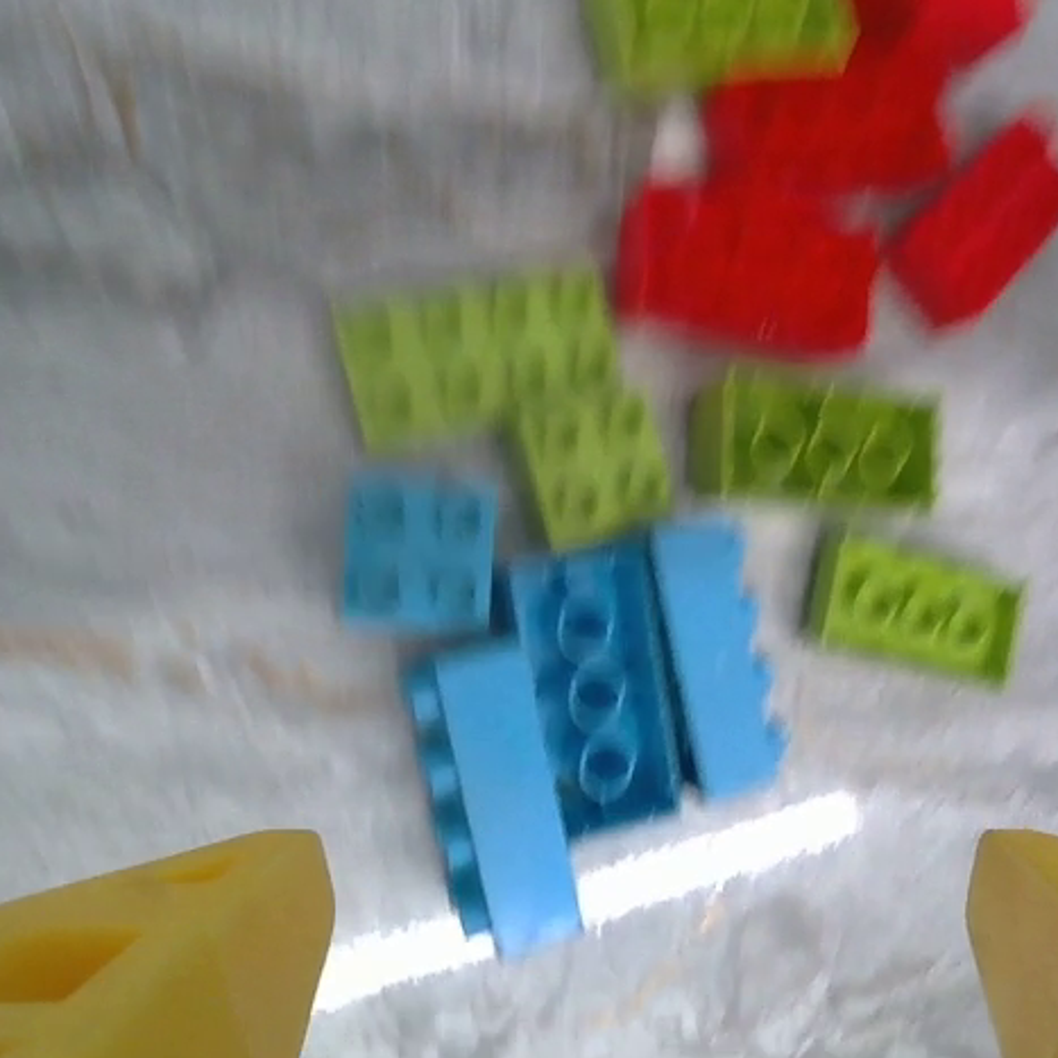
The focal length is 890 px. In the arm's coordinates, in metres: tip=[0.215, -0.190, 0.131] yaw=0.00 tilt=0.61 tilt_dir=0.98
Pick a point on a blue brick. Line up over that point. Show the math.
Blue brick: pixel (472, 696)
Going straight down, the gripper lands at: (480, 737)
Error right in the image ~ -0.002 m
Error up in the image ~ 0.008 m
Image right, in the arm's axes = (cos(yaw), sin(yaw)) = (cos(0.00), sin(0.00)) = (1.000, 0.000)
Image up, in the arm's axes = (-sin(yaw), cos(yaw)) = (0.000, 1.000)
Move = error right * image right + error up * image up = -0.002 * (1.000, 0.000) + 0.008 * (0.000, 1.000) = (-0.002, 0.008) m
New position = tip + move = (0.215, -0.190) + (-0.002, 0.008) = (0.213, -0.182) m
Distance to move = sqrt((-0.002)**2 + 0.008**2) = 0.008 m
Lined up before moving (within 0.02 m)? 0.008 < 0.02, so yes
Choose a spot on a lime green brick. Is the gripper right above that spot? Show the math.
Lime green brick: pixel (447, 361)
Going straight down, the gripper lands at: (480, 737)
Error right in the image ~ -0.005 m
Error up in the image ~ 0.082 m
Image right, in the arm's axes = (cos(yaw), sin(yaw)) = (cos(0.00), sin(0.00)) = (1.000, 0.000)
Image up, in the arm's axes = (-sin(yaw), cos(yaw)) = (0.000, 1.000)
Move = error right * image right + error up * image up = -0.005 * (1.000, 0.000) + 0.082 * (0.000, 1.000) = (-0.005, 0.082) m
New position = tip + move = (0.215, -0.190) + (-0.005, 0.082) = (0.210, -0.108) m
Distance to move = sqrt((-0.005)**2 + 0.082**2) = 0.082 m
Lined up (within 0.02 m)? 0.082 >= 0.02, so no
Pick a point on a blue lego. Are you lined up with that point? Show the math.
Blue lego: pixel (723, 680)
Going straight down, the gripper lands at: (480, 737)
Error right in the image ~ 0.055 m
Error up in the image ~ 0.009 m
Image right, in the arm's axes = (cos(yaw), sin(yaw)) = (cos(0.00), sin(0.00)) = (1.000, 0.000)
Image up, in the arm's axes = (-sin(yaw), cos(yaw)) = (0.000, 1.000)
Move = error right * image right + error up * image up = 0.055 * (1.000, 0.000) + 0.009 * (0.000, 1.000) = (0.055, 0.009) m
New position = tip + move = (0.215, -0.190) + (0.055, 0.009) = (0.270, -0.181) m
Distance to move = sqrt(0.055**2 + 0.009**2) = 0.056 m
Lined up (within 0.02 m)? 0.056 >= 0.02, so no
